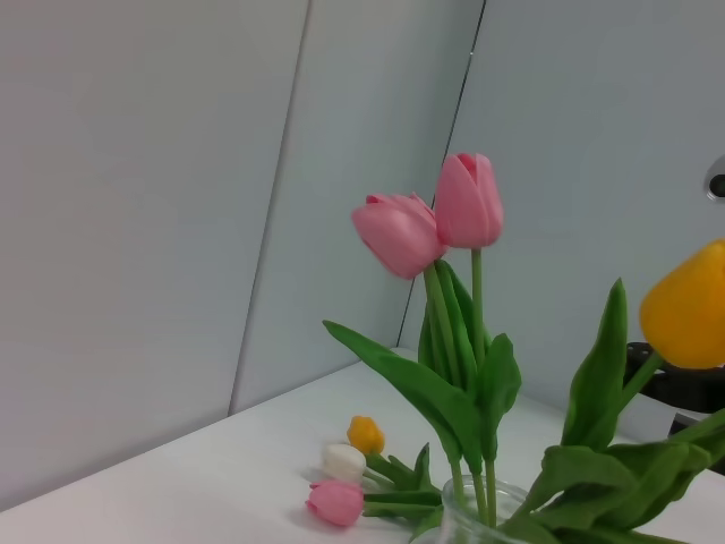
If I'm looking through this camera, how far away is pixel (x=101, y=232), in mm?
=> 501 mm
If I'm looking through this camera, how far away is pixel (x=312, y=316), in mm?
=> 839 mm
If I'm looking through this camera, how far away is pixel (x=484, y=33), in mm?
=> 1050 mm
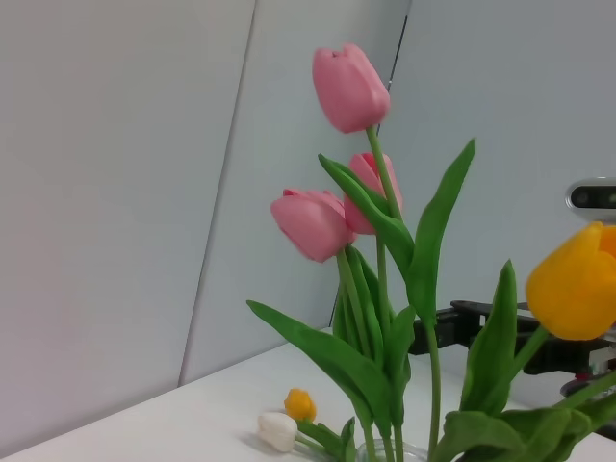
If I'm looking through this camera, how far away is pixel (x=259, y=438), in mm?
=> 622 mm
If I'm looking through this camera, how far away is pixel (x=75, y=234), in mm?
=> 502 mm
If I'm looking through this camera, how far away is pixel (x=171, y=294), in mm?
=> 646 mm
